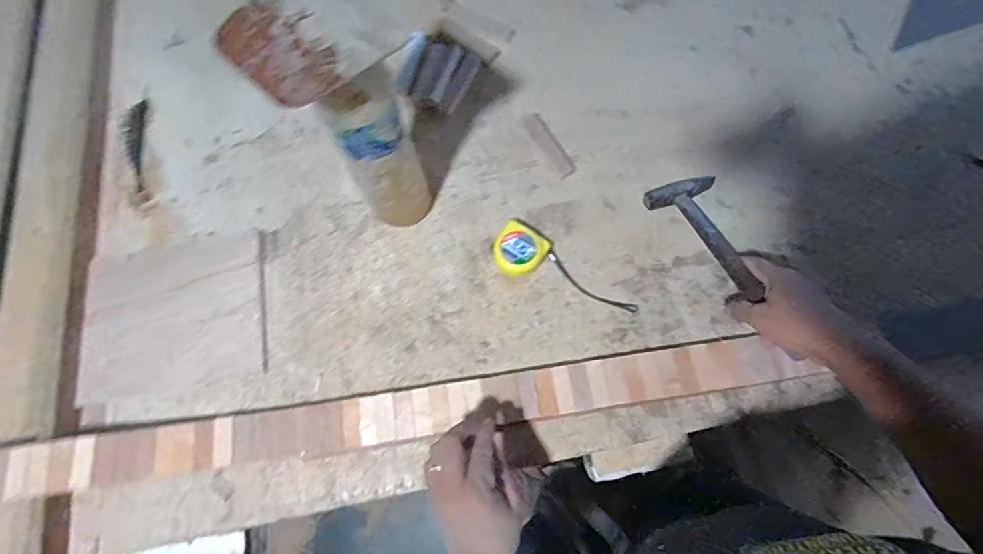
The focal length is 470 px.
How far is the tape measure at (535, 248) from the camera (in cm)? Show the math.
Endpoints: (511, 218), (636, 312)
Actual span ≈ 20.9 cm
Span in pixels = √((636 − 511)² + (312 − 218)²) = 156 px
Depth = focal length × actual span / span in pixels = 470 × 20.9 / 156 = 63.0 cm
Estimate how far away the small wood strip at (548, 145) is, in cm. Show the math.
Endpoints: (527, 114), (570, 175)
Actual span ≈ 11.2 cm
Span in pixels = √((570 − 527)² + (175 − 114)²) = 75 px
Depth = focal length × actual span / span in pixels = 470 × 11.2 / 75 = 70.2 cm
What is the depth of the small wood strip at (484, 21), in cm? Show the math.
Endpoints: (448, 8), (512, 38)
Actual span ≈ 11.7 cm
Span in pixels = √((512 − 448)² + (38 − 8)²) = 71 px
Depth = focal length × actual span / span in pixels = 470 × 11.7 / 71 = 77.5 cm
